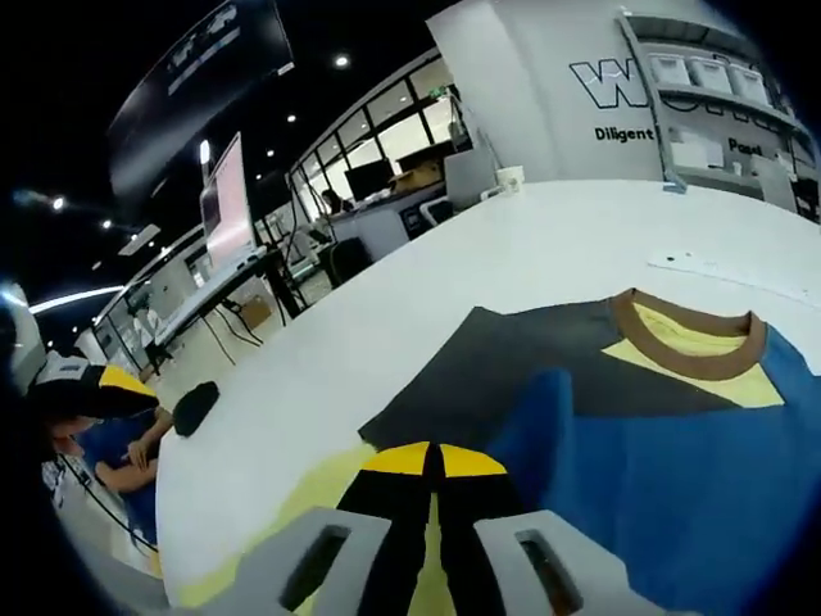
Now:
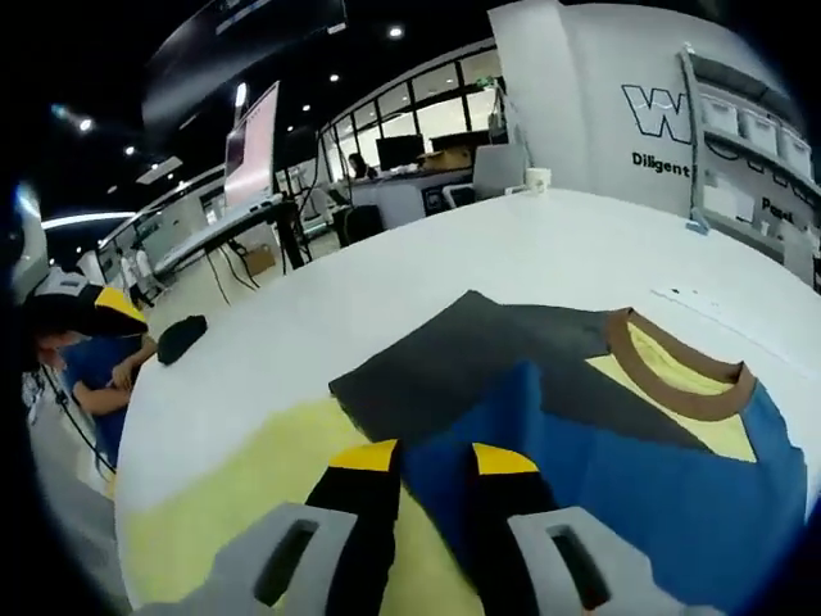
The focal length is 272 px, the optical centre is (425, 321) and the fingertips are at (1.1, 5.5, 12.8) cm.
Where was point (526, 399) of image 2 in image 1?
[558, 407]
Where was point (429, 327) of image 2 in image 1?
[442, 355]
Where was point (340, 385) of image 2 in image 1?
[370, 430]
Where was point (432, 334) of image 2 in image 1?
[447, 360]
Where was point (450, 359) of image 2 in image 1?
[471, 383]
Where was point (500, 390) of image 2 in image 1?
[524, 403]
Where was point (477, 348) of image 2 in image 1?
[494, 365]
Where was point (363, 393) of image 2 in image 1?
[394, 434]
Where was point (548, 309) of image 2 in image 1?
[553, 309]
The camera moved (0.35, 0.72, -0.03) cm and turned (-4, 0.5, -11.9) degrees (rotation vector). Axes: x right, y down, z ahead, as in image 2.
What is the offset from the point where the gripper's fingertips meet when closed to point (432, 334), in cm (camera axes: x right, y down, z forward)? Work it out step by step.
In image 1: (447, 360)
Lens distortion: small
With the camera's turn undone = (447, 360) rotated by (4, -0.5, 11.9) degrees = (438, 344)
Parallax in y = 344 - 334 = 10 px
Pixels from centre = 344 - 321 = 23 px
Depth = (focal length * move down - pixels from centre * move ahead) / parallax = (272 * 0.72 - 23 * (-0.03)) / 10 = (195.84 - (-0.69)) / 10 = 196.53 / 10 = 19.7 cm
Right of the camera = (x - centre x) * depth / focal length = (432 - 425) * 19.7 / 272 = 0.5 cm
Down from the camera = (y - centre y) * depth / focal length = (334 - 321) * 19.7 / 272 = 0.9 cm
From the fingertips = (right, down, depth) - fingertips = (0.5, 0.9, 19.7) - (1.1, 5.5, 12.8) = (-0.6, -4.6, 6.9) cm
Would closing now pinch that exact spot? no
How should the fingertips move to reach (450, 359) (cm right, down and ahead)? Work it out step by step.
In image 1: (471, 383)
Lens distortion: small
With the camera's turn undone = (471, 383) rotated by (4, -0.5, 11.9) degrees = (456, 371)
Parallax in y = 371 - 359 = 12 px
Pixels from centre = 371 - 321 = 50 px
Depth = (focal length * move down - pixels from centre * move ahead) / parallax = (272 * 0.72 - 50 * (-0.03)) / 12 = (195.84 - (-1.5)) / 12 = 197.34 / 12 = 16.4 cm
Right of the camera = (x - centre x) * depth / focal length = (450 - 425) * 16.4 / 272 = 1.5 cm
Down from the camera = (y - centre y) * depth / focal length = (359 - 321) * 16.4 / 272 = 2.3 cm
From the fingertips = (right, down, depth) - fingertips = (1.5, 2.3, 16.4) - (1.1, 5.5, 12.8) = (0.4, -3.2, 3.6) cm
Would closing now pinch that exact spot? no
